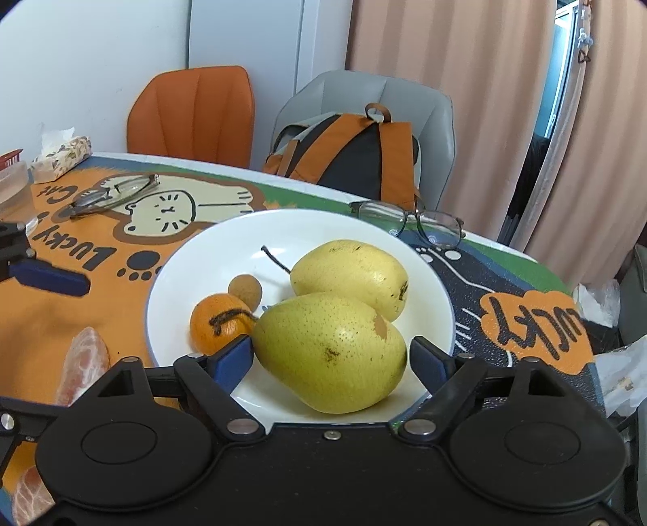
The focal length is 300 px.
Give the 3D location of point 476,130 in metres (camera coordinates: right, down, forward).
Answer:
(0.643, -0.611, 1.140)

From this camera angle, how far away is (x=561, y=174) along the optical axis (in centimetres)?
106.2

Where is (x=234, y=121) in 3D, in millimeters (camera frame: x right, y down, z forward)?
(-316, -470, 858)

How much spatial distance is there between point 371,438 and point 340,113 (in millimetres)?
774

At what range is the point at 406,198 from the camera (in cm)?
57.4

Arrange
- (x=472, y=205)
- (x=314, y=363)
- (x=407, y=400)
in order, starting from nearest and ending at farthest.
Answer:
1. (x=314, y=363)
2. (x=407, y=400)
3. (x=472, y=205)

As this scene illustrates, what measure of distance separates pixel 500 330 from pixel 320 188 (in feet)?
0.96

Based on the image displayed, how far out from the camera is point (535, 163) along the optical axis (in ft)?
3.84

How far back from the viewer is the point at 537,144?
3.664ft

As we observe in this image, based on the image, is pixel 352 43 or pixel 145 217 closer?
pixel 145 217

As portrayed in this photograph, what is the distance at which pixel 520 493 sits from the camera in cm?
3.1

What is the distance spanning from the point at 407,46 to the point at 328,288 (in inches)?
52.66

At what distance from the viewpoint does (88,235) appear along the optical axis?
272 millimetres

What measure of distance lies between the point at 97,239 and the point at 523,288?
0.48 meters

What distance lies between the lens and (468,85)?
1043 mm

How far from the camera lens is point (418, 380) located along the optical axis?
5.85 inches

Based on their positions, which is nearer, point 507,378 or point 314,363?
point 507,378

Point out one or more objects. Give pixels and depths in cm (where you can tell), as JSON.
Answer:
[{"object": "small brown fruit", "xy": [245, 288], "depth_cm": 20.3}, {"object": "white plate", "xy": [194, 259], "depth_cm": 21.3}, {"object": "small orange", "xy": [218, 320], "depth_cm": 16.0}, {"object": "tissue pack", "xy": [61, 156]}]
